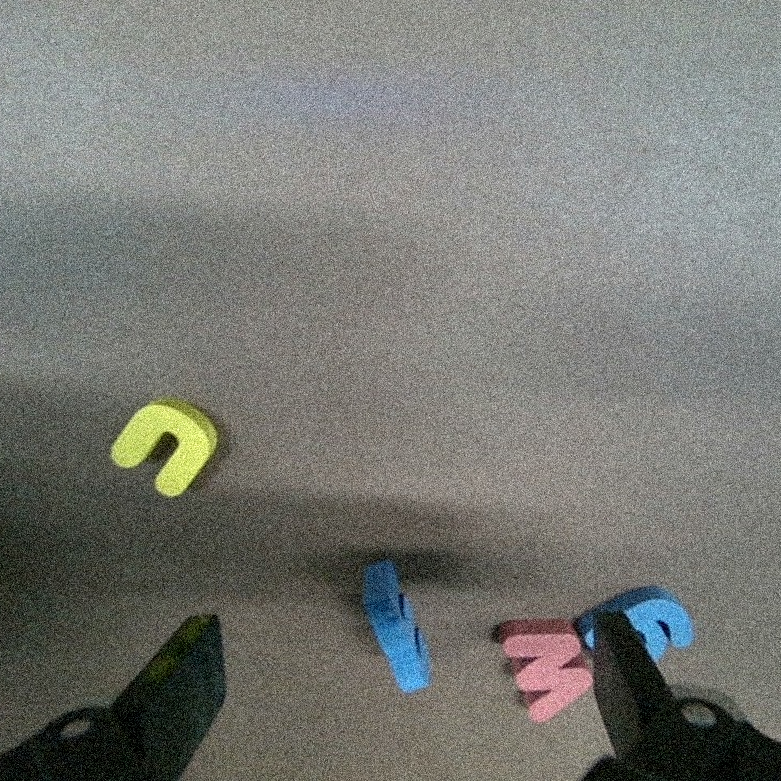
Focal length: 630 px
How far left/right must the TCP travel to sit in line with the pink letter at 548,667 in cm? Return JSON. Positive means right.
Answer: {"right_cm": 4.3}
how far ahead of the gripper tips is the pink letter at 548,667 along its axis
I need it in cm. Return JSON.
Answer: {"value_cm": 3.7}
